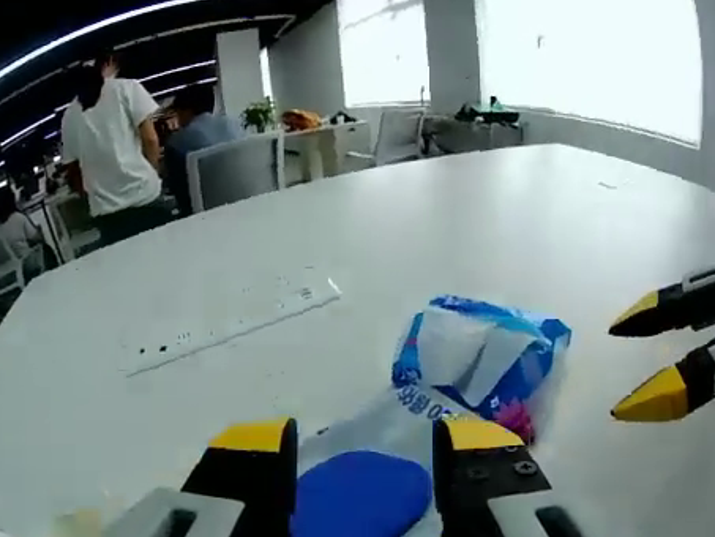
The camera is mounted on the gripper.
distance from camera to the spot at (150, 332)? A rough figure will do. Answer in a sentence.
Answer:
The estimated depth of the spot at (150, 332) from the camera is 389 mm.
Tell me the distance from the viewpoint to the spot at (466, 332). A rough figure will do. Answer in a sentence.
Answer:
The spot at (466, 332) lies at roughly 239 mm from the camera.
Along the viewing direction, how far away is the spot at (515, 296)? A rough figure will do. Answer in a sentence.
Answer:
Seen from the camera, the spot at (515, 296) lies at a depth of 367 mm.
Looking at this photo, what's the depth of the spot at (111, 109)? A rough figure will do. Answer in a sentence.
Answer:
The camera sees the spot at (111, 109) at a depth of 929 mm.
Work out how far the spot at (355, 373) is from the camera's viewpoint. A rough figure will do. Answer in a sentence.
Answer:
The spot at (355, 373) is at a depth of 301 mm.
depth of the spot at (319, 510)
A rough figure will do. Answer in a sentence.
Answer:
The camera sees the spot at (319, 510) at a depth of 171 mm.
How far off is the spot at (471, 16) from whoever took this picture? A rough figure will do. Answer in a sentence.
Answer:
The depth of the spot at (471, 16) is 2188 mm.
